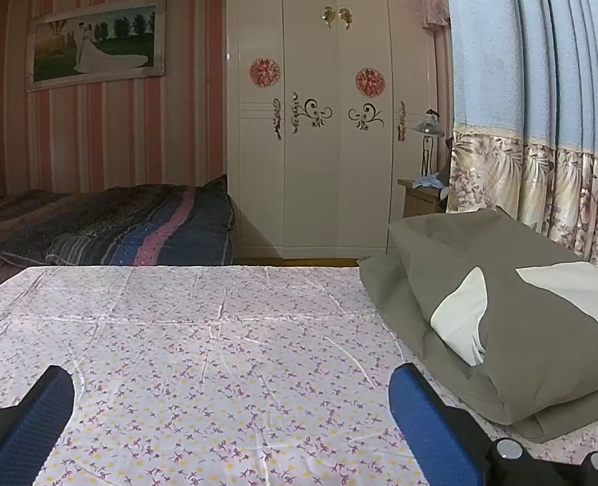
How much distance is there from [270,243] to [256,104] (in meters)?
0.985

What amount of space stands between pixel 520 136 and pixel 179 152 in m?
2.891

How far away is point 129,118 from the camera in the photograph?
290.8cm

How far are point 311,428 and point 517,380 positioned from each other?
14.6cm

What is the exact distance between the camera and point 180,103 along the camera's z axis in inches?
115.94

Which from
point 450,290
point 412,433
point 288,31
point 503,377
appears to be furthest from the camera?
point 288,31

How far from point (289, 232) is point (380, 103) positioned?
1.159 meters

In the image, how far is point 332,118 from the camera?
260.3 cm

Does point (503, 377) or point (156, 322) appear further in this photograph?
point (156, 322)

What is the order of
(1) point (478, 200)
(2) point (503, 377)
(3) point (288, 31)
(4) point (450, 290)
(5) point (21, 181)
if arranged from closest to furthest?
(2) point (503, 377) → (4) point (450, 290) → (1) point (478, 200) → (3) point (288, 31) → (5) point (21, 181)

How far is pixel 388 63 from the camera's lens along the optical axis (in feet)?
8.463

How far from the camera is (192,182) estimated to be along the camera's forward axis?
3.140m

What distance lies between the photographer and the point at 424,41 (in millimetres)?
2587

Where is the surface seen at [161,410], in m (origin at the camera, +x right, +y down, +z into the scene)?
(-0.096, 0.122, 0.246)

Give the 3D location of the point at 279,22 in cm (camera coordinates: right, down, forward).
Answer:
(-7.4, -155.0, 239.1)

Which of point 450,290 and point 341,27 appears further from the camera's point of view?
point 341,27

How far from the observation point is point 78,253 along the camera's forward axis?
123.0 cm

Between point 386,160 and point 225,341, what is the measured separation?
2572 millimetres

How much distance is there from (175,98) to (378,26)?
5.681ft

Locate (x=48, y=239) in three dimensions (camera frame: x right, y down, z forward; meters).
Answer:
(-1.004, -0.024, 1.322)

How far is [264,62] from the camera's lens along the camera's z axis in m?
2.444

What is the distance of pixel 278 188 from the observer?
8.752ft

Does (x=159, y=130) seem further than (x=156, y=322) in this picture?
Yes
